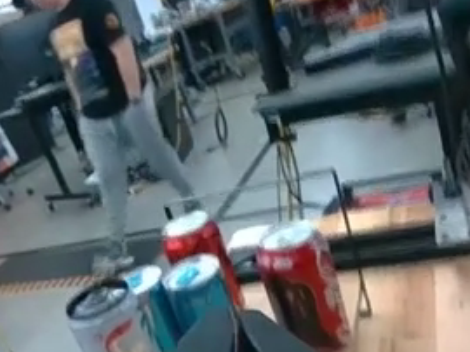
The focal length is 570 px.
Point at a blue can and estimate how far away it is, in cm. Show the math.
Pixel: (195, 286)
Edge pixels: (171, 301), (223, 281)
Size in the image = sqrt((223 - 171)^2 + (301 - 281)^2) = 56 px
Real size: about 4.6 cm
Distance = focal length * real size / size in the image = 570 * 4.6 / 56 = 46.8 cm
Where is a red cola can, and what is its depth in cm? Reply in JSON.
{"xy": [190, 234], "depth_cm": 60.0}
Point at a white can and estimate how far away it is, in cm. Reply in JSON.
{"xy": [117, 344], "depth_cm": 42.8}
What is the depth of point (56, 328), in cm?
284.0
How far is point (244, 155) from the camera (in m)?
4.225
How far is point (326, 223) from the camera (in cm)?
87.6
